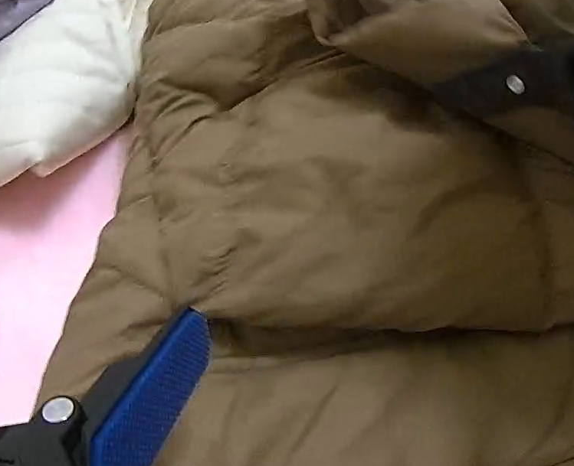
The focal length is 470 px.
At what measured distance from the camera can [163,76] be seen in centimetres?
20.2

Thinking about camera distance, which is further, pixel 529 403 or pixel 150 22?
pixel 150 22

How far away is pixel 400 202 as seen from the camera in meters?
0.152

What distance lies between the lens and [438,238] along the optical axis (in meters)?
0.150

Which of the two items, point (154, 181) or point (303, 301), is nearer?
point (303, 301)

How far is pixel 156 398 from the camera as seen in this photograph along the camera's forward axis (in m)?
0.092

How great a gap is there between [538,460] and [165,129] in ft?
0.620

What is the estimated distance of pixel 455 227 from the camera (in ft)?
0.490

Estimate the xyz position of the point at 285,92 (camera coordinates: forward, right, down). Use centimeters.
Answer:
(18.4, -0.2, -5.6)

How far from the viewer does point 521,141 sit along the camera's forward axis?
14.6 centimetres

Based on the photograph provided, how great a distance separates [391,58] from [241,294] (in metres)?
0.093

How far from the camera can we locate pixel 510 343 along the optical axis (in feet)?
0.502

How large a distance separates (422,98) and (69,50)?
0.204m

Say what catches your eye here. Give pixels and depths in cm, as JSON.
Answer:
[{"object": "large brown puffer jacket", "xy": [378, 218], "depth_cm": 15.3}]

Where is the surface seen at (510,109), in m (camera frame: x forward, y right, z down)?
(0.127, 0.067, -0.037)

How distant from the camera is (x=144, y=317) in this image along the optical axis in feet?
0.504

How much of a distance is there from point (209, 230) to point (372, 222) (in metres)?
0.058

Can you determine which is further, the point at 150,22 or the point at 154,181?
the point at 150,22
